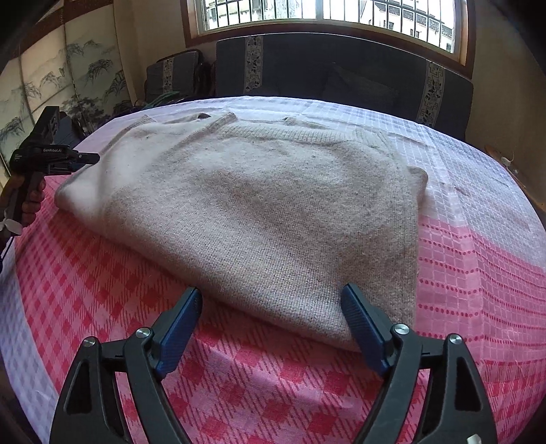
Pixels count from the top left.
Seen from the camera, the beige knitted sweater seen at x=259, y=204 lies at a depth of 15.1 cm.
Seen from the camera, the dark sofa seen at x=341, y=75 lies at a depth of 79.6 cm.
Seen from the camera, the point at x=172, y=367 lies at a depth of 6.5 cm.
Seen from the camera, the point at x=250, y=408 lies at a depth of 8.5 cm.
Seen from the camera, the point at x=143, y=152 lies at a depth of 21.4 cm.
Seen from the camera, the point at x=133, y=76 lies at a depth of 125.8 cm.
